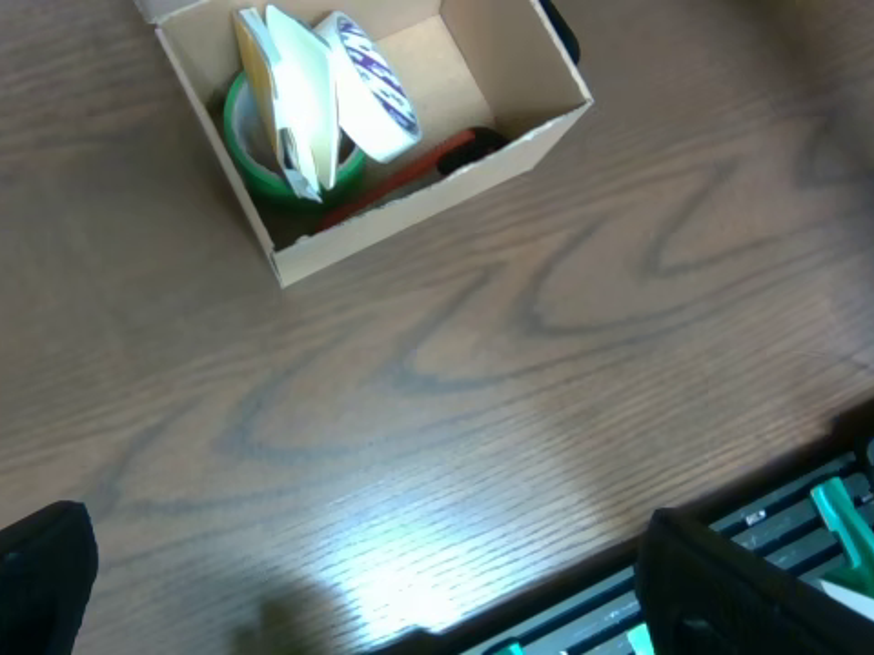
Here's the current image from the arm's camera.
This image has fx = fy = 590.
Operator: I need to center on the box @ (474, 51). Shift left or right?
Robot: Right.
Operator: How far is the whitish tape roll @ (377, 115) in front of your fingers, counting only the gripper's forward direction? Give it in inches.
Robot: 10.9 inches.
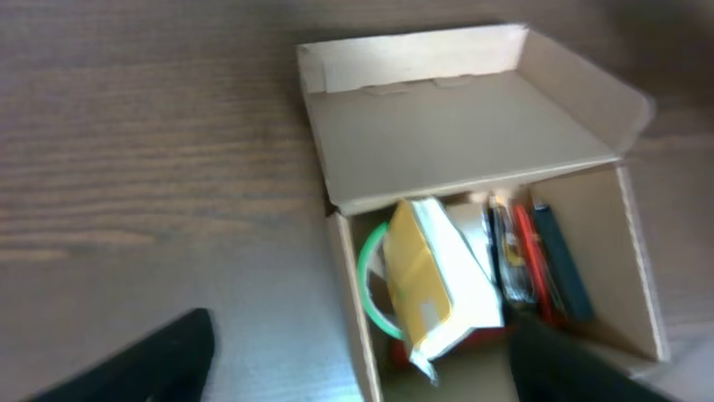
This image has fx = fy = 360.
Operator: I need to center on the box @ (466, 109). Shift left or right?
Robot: Right.
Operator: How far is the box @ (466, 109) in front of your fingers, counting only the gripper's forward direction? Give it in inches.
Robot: 8.3 inches.
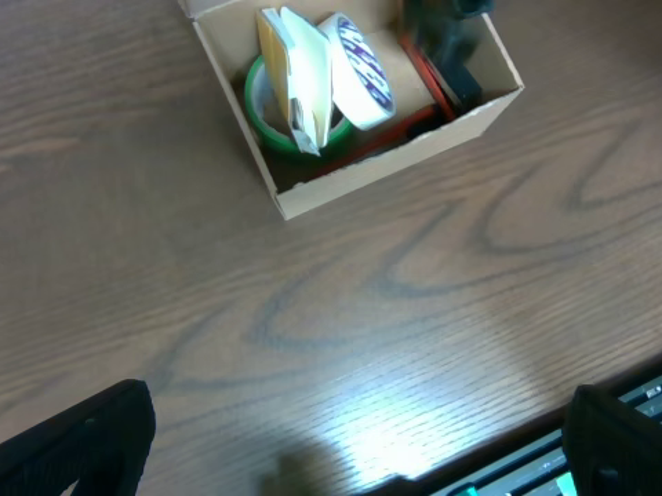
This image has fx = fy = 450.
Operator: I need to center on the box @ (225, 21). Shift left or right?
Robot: Left.
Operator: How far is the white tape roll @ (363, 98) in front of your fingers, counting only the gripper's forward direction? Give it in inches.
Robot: 10.8 inches.
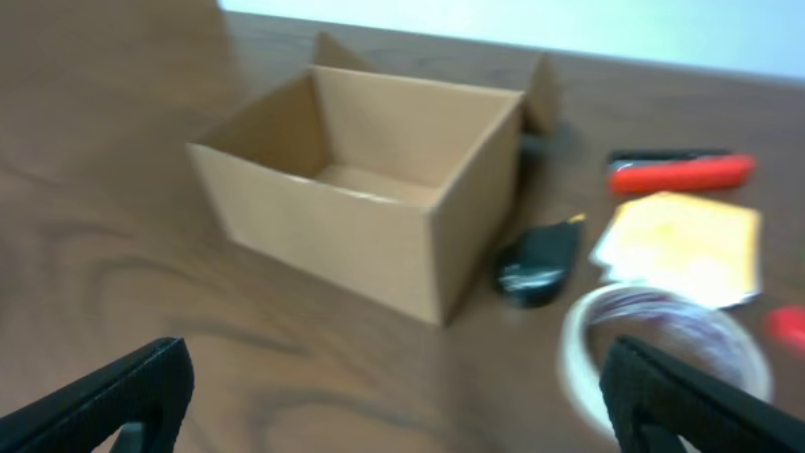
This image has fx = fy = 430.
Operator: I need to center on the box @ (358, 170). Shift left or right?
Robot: Left.
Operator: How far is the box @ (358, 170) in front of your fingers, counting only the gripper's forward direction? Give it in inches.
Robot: 13.0 inches.
